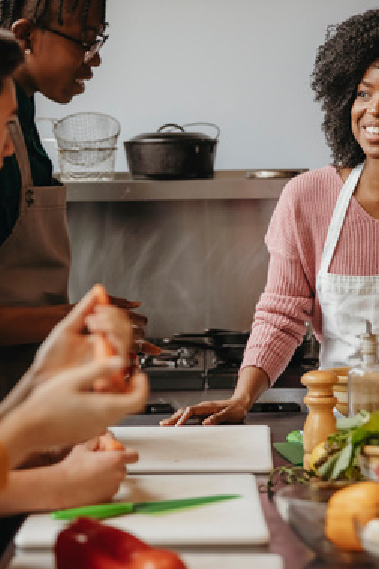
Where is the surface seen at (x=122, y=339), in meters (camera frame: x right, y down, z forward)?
(-0.07, 0.05, 1.02)

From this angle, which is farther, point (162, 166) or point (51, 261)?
point (162, 166)

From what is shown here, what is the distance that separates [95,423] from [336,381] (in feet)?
2.31

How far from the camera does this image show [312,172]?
2239mm

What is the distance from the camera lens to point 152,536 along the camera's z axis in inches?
46.4

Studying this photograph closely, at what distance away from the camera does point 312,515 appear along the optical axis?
113cm

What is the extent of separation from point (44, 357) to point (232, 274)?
2.18 metres

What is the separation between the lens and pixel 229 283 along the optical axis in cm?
324

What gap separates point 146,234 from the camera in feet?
10.5

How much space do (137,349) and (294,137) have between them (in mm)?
1726

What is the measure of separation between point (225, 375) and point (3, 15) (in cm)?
102

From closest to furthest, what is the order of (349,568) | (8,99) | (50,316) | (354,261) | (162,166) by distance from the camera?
(349,568) → (8,99) → (50,316) → (354,261) → (162,166)

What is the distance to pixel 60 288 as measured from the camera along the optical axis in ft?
6.74

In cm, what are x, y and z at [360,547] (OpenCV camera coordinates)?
(17, 27, 109)

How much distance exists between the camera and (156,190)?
9.67ft

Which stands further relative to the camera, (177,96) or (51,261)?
(177,96)

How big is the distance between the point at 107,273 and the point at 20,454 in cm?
229

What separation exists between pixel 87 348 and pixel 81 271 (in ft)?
6.97

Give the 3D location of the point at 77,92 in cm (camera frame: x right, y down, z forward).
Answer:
(-23, -39, 208)

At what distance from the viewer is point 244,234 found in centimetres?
322

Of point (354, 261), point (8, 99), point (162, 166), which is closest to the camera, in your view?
point (8, 99)

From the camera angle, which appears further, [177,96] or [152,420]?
[177,96]

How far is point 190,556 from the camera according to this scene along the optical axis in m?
1.14
